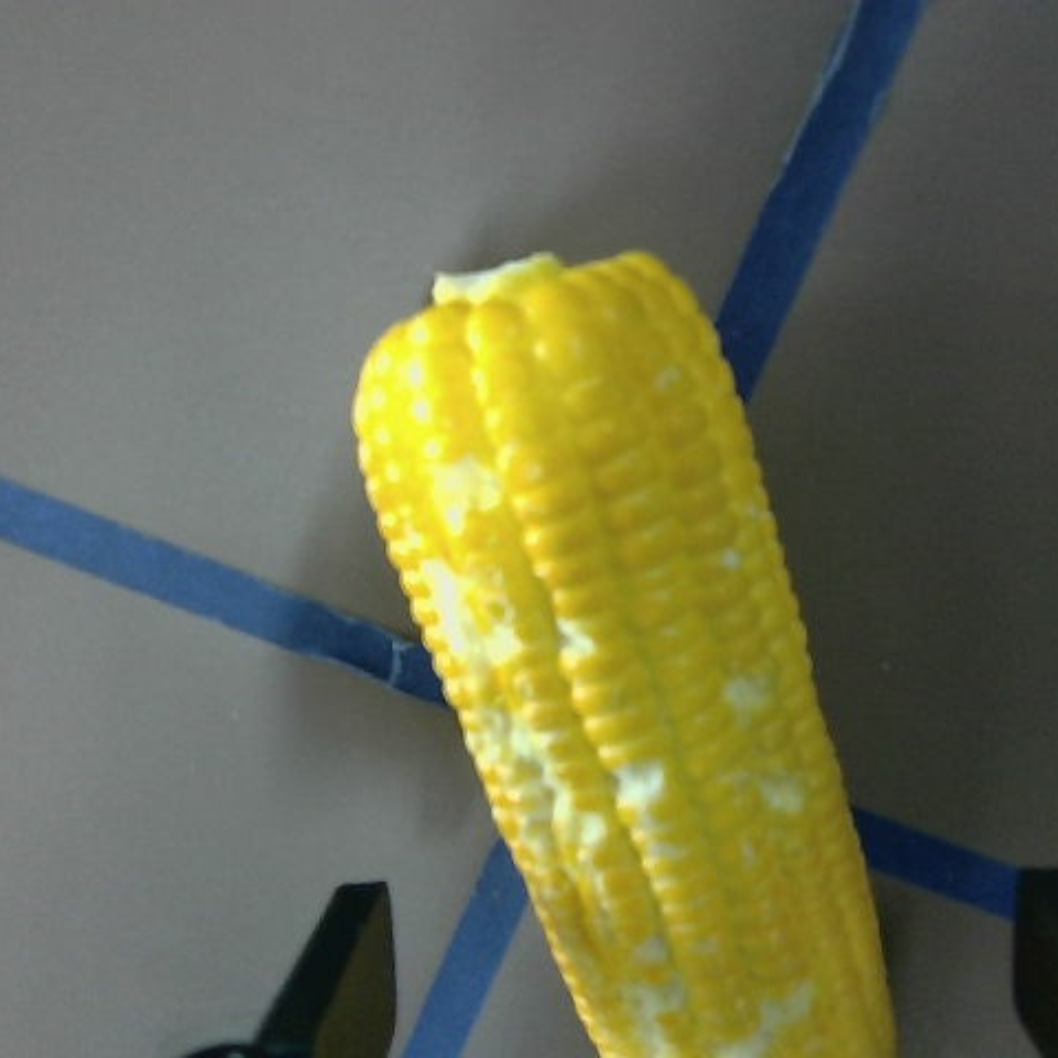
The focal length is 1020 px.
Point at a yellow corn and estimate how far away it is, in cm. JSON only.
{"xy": [563, 479], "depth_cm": 11.5}
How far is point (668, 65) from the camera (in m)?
0.15
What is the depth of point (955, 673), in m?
0.17
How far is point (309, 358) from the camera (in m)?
0.16
